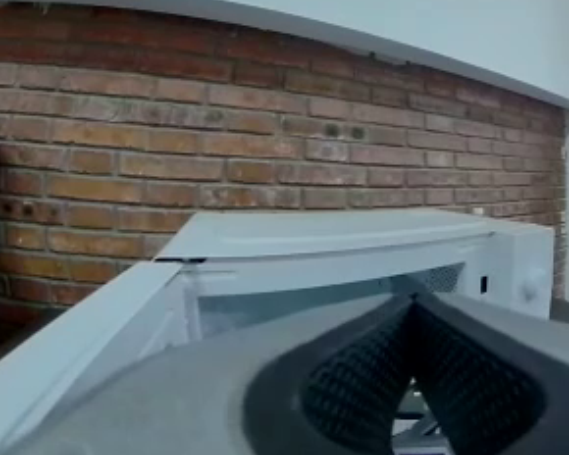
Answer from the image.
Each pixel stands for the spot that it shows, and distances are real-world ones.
measured distance the spot at pixel (x=471, y=183) to the spot at pixel (x=301, y=165) = 0.570 m
farther one between the spot at pixel (x=175, y=252) and the spot at pixel (x=444, y=79) = the spot at pixel (x=444, y=79)
distance camera to the spot at pixel (x=248, y=24) = 0.637 m
